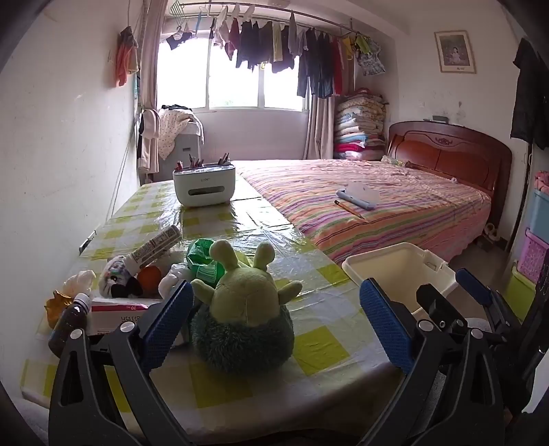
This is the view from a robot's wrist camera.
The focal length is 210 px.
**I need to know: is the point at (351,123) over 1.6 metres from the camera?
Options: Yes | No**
Yes

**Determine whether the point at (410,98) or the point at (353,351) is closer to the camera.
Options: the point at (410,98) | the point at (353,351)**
the point at (353,351)

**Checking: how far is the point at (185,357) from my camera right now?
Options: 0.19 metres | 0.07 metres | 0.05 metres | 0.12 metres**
0.19 metres

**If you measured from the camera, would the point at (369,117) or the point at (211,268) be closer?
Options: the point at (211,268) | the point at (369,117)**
the point at (211,268)

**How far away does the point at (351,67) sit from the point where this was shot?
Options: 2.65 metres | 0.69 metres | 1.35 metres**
2.65 metres

